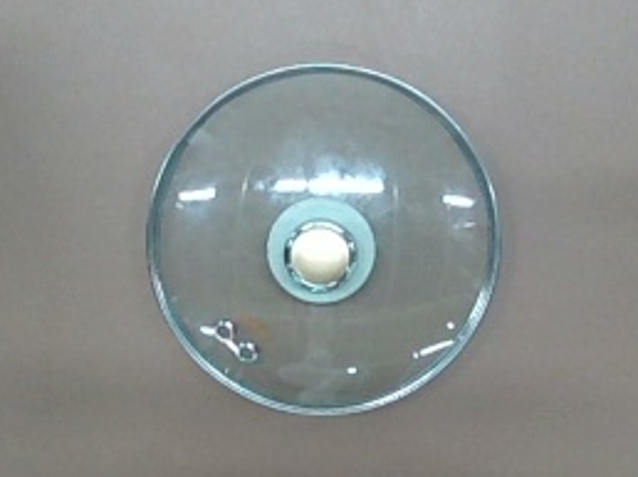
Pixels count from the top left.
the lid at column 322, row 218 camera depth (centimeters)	63
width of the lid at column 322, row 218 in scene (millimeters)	238
